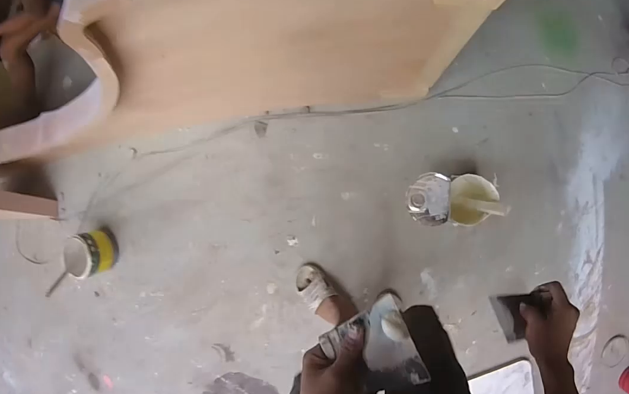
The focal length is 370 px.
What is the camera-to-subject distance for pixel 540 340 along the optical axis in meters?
0.394

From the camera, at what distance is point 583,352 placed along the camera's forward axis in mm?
1103

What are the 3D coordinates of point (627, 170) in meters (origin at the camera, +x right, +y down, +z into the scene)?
(1.290, -0.148, 1.112)

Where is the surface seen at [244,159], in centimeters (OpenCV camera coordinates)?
(-24.4, -12.9, 124.4)

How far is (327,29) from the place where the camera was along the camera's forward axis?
737 mm

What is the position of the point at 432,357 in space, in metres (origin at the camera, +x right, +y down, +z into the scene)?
(0.220, 0.309, 0.626)

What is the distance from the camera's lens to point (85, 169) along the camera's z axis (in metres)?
1.262

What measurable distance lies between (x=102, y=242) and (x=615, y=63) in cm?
226.8

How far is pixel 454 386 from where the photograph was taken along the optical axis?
0.573 m

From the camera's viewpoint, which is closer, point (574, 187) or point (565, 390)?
point (565, 390)

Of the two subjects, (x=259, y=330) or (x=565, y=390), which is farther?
(x=259, y=330)

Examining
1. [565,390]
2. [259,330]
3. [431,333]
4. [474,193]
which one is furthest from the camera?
[259,330]

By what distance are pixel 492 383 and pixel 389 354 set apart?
1025mm

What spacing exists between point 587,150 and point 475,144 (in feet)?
1.623

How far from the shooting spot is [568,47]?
1.121 meters

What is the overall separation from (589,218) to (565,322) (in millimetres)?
1038

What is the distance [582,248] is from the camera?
113.3cm

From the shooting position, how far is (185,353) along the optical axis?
1254 mm

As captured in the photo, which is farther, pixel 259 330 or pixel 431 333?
pixel 259 330

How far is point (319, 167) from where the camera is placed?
4.004ft

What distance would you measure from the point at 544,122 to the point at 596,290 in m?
0.726

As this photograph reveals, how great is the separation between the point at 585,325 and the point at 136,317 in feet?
5.971

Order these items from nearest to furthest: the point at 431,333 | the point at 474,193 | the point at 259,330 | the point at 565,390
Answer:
the point at 565,390 → the point at 431,333 → the point at 474,193 → the point at 259,330
